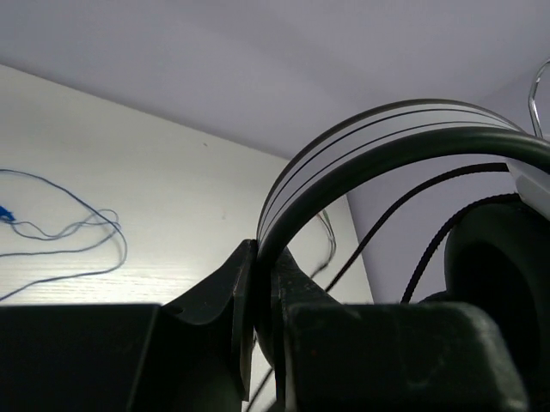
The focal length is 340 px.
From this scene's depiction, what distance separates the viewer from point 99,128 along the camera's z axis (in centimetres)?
54.7

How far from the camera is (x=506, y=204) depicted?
0.146 metres

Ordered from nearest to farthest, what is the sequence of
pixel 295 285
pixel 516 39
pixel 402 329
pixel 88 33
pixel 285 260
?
pixel 402 329
pixel 295 285
pixel 285 260
pixel 88 33
pixel 516 39

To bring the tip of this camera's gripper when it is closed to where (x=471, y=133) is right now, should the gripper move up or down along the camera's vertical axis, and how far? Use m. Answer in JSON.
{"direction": "up", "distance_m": 0.038}

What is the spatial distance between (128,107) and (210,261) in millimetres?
314

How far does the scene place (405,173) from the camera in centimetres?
89.5

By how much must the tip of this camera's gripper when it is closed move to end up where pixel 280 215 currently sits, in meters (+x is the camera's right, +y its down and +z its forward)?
(0.007, -0.015, -0.039)

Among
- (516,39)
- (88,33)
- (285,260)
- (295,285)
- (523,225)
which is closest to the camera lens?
(295,285)

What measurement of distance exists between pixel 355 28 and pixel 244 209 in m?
0.388

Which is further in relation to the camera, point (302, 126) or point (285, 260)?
point (302, 126)

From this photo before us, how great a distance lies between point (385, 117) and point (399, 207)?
818mm

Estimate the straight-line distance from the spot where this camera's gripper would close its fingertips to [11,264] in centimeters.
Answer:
40.8

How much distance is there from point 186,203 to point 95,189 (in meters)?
0.152

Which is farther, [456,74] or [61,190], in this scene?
[456,74]

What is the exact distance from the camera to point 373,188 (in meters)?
0.963

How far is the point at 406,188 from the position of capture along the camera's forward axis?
2.918 feet

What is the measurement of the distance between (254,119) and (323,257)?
362mm

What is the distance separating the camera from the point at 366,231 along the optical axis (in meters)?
0.958

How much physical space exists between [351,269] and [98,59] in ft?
2.332

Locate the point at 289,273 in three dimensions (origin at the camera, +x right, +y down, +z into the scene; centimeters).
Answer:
(0.4, 1.9, 10.2)

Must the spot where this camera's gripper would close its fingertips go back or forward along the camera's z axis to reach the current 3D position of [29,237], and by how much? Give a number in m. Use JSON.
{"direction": "forward", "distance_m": 0.276}

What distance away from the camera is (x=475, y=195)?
0.762m

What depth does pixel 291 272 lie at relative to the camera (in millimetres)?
103

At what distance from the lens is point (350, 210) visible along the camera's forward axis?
39.01 inches

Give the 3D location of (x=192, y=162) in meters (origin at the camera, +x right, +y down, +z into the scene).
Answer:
(-0.165, -0.094, 0.656)

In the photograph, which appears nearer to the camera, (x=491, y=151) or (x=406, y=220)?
(x=491, y=151)

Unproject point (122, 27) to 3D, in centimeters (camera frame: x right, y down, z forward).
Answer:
(-21.7, -25.7, 46.6)
